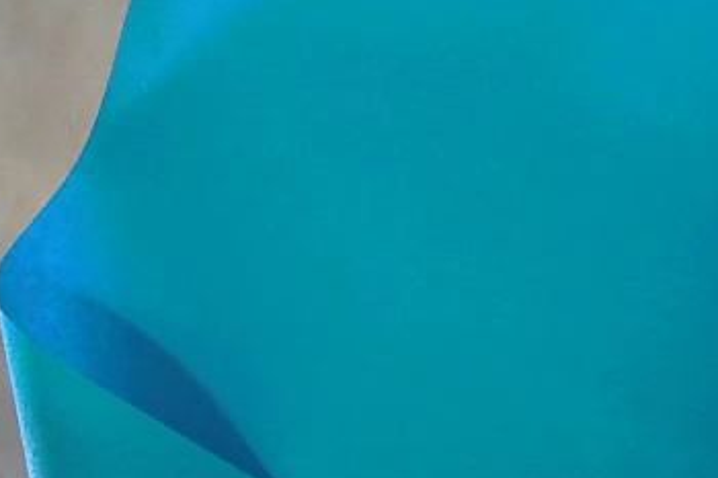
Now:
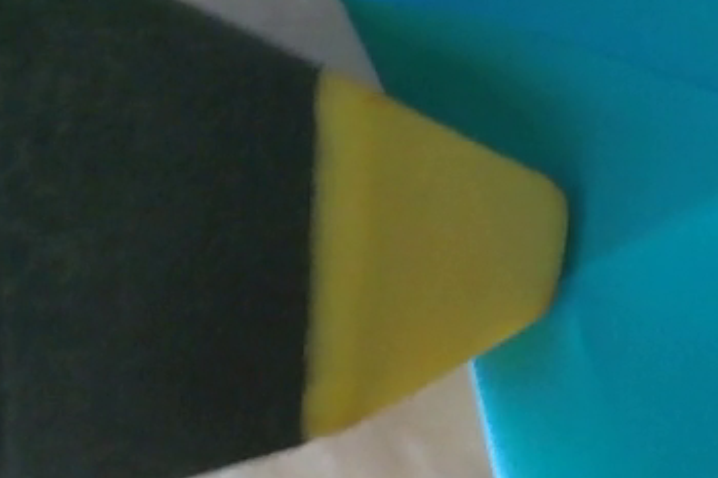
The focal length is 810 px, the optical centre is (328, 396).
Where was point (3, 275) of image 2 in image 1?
out of view
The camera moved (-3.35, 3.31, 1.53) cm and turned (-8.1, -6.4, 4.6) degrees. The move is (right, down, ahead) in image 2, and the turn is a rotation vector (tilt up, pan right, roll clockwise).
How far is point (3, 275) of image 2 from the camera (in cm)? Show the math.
Match in image 1: out of view, so can't triangulate
Estimated depth ≈ 7.5 cm
